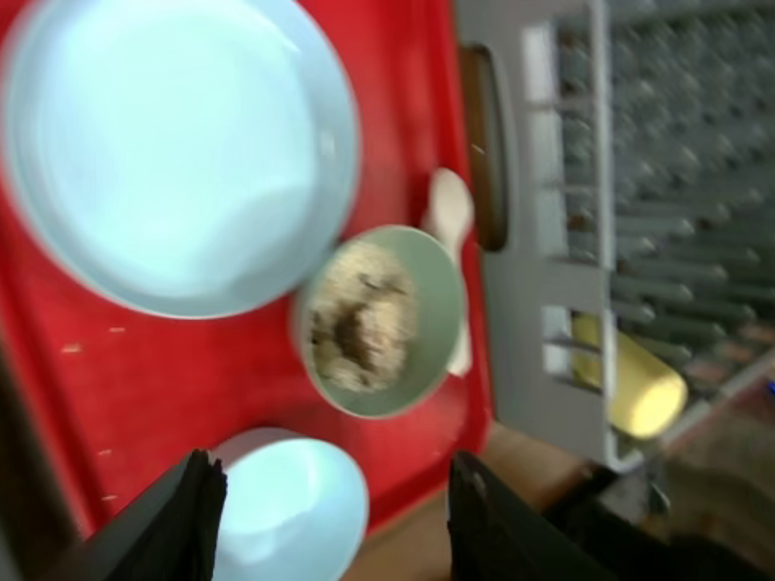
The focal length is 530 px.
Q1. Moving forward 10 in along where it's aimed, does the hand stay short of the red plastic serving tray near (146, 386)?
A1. no

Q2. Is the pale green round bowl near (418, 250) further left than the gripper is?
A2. no

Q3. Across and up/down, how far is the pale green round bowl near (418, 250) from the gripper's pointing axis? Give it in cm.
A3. 5.5 right; 5.4 down

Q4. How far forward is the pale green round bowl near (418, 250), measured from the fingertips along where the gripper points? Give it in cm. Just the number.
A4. 24.8

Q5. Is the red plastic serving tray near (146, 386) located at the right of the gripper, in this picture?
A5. no

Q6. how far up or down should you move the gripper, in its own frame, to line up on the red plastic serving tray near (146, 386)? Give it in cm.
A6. 10.8 down

